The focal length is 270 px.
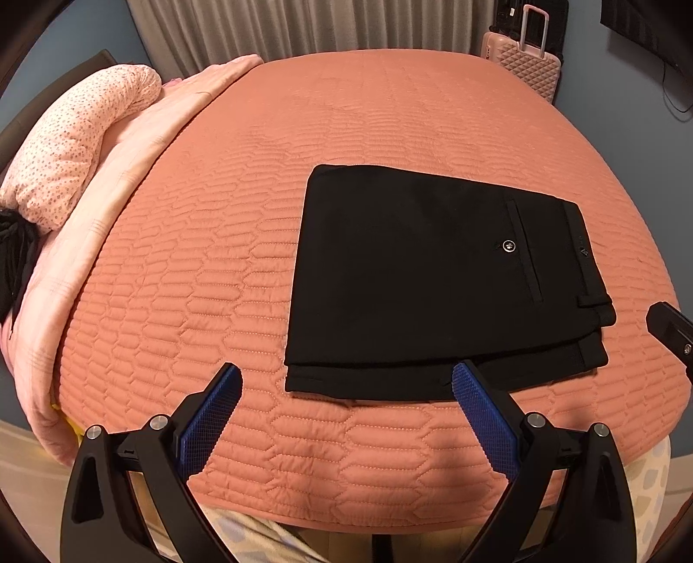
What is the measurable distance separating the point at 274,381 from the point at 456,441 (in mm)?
173

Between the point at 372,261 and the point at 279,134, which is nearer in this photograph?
the point at 372,261

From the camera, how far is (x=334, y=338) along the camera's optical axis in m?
0.222

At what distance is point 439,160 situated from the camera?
357 millimetres

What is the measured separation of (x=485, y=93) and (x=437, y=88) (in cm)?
14.9

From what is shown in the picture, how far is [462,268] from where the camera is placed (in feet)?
0.799

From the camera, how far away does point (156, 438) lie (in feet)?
0.188

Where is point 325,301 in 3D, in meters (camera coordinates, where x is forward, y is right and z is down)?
(0.237, -0.019, 0.008)

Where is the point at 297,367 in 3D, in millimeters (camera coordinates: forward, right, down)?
(222, -42, 65)

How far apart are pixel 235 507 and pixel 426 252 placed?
0.313 metres

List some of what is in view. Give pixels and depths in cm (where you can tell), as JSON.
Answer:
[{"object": "dotted pillow", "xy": [78, 147]}, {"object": "pink folded blanket", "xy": [125, 173]}, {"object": "dark cloth", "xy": [12, 256]}, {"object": "salmon quilted cover", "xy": [390, 108], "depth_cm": 45.8}]

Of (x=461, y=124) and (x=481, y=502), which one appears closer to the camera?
(x=481, y=502)

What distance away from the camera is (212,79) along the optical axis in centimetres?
72.3

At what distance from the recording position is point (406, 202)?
289 mm

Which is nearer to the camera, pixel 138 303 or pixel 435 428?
pixel 435 428

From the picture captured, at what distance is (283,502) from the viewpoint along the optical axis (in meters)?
0.181

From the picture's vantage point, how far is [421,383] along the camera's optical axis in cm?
21.1

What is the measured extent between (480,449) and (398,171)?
1.074 feet
